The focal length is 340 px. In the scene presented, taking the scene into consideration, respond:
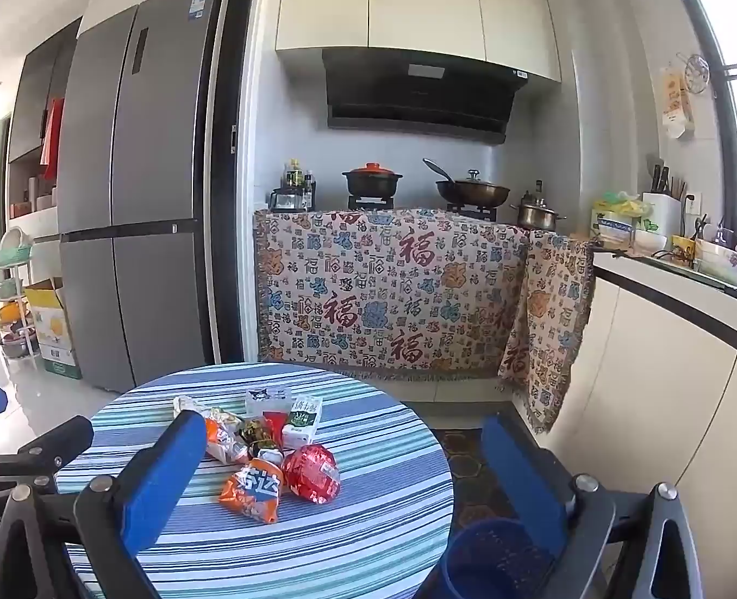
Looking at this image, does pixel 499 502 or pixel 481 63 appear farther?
pixel 481 63

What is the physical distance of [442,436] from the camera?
117.5 cm

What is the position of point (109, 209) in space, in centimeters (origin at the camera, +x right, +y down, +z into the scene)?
(-103.9, -38.2, 101.8)

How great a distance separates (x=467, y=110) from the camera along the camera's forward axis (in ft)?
4.812

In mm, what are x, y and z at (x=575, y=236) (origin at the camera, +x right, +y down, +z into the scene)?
(732, -226, 1000)

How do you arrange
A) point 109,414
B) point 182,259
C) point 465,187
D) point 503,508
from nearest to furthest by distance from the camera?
point 109,414, point 503,508, point 182,259, point 465,187

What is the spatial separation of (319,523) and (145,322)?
119.6 centimetres

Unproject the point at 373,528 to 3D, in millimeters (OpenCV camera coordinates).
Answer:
(11, 295, 359)

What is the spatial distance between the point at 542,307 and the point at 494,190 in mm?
537

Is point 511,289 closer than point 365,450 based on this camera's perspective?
No

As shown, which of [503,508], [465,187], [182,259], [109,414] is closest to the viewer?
[109,414]

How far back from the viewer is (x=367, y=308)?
114.3 cm

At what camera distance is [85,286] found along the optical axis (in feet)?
3.595

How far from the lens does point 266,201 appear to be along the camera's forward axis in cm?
127.5

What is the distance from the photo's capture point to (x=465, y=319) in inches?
45.78

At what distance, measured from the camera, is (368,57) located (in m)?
1.223

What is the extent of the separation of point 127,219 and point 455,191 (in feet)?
4.437

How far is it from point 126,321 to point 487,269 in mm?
1468

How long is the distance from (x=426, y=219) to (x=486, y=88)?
3.237 feet

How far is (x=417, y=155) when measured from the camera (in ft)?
5.287

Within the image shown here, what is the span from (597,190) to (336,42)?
1.254m

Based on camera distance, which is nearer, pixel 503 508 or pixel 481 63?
pixel 503 508

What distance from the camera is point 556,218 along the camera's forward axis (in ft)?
3.771
